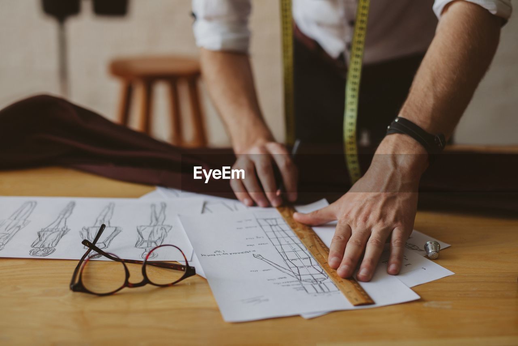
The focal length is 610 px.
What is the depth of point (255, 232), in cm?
73.8
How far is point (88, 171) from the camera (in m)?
0.975
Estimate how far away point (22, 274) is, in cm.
63.5
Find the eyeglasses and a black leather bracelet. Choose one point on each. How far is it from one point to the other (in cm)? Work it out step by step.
Eyeglasses: pixel (120, 274), depth: about 64.2 cm
Black leather bracelet: pixel (418, 135), depth: about 77.1 cm
Offset in the image plane: about 37.7 cm
Depth offset = 77.1 - 64.2 = 12.9 cm
Straight-line distance = sqrt(offset in the image plane^2 + depth offset^2) = sqrt(37.7^2 + 12.9^2) = 39.8 cm
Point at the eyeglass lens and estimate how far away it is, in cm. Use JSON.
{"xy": [165, 272], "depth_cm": 64.6}
